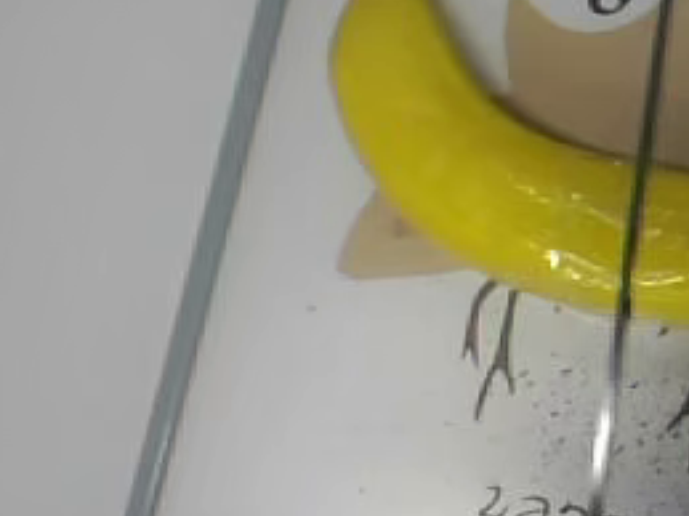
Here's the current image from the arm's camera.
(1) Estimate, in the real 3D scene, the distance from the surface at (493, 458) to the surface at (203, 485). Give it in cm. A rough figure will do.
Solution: About 7 centimeters
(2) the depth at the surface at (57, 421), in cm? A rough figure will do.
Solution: About 35 centimeters
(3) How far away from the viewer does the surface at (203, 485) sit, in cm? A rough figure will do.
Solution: About 33 centimeters
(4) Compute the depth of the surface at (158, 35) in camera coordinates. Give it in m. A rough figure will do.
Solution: About 0.36 meters
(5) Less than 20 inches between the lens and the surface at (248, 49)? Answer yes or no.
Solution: Yes
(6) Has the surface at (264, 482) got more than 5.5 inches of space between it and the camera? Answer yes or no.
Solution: Yes
